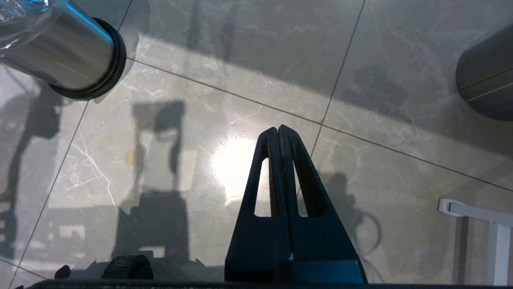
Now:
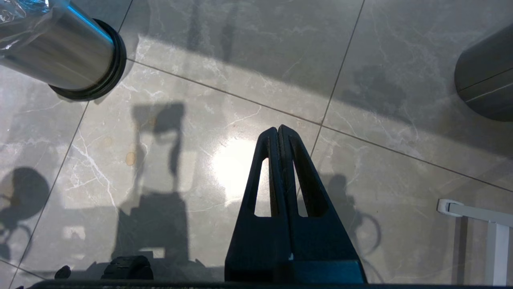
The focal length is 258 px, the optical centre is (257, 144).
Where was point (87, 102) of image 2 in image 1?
[87, 102]
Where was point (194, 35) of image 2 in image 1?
[195, 34]
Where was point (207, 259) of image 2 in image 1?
[206, 259]
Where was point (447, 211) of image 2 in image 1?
[448, 211]
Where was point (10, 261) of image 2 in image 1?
[11, 260]
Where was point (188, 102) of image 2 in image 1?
[188, 102]
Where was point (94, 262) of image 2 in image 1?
[94, 261]
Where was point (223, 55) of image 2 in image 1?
[224, 54]
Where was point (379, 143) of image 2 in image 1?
[380, 142]
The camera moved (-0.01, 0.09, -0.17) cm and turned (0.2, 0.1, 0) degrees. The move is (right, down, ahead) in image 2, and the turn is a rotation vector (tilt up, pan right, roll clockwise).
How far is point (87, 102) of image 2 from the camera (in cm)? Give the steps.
Same point in image 1: (87, 102)
Lens distortion: small
Corrected for the turn = (87, 102) rotated by (-0.2, -0.1, 0) degrees = (86, 103)
Shift in x = 86 - 87 = -1 px, too small to triangulate
Estimated depth: about 67.7 cm
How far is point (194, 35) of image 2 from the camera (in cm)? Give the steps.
Same point in image 1: (195, 34)
Lens distortion: small
Corrected for the turn = (195, 34) rotated by (-0.2, -0.1, 0) degrees = (195, 35)
Shift in x = 195 - 194 = 1 px, too small to triangulate
Estimated depth: about 67.7 cm
